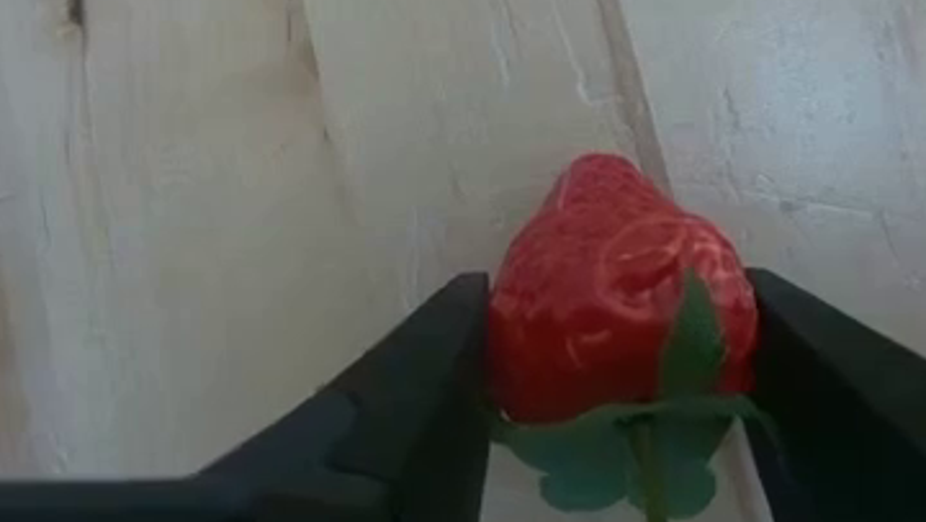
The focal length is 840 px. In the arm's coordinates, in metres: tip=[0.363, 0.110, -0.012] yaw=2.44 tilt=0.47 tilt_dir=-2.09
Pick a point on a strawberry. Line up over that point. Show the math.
Strawberry: pixel (613, 304)
Where the gripper would land: (614, 301)
Error right in the picture ≈ 0.000 m
Error up in the picture ≈ 0.001 m
Picture right, in the arm's axes = (cos(yaw), sin(yaw)) = (cos(2.44), sin(2.44)) = (-0.764, 0.645)
Picture up, in the arm's axes = (-sin(yaw), cos(yaw)) = (-0.645, -0.764)
Move = error right × picture right + error up × picture up = 0.000 × (-0.764, 0.645) + 0.001 × (-0.645, -0.764) = (-0.001, -0.001) m
Goal = tip + move = (0.363, 0.110) + (-0.001, -0.001) = (0.362, 0.109) m
Length of the move = √((-0.001)² + (-0.001)²) = 0.001 m
Lined up before moving (within 0.02 m)? 0.001 < 0.02, so yes
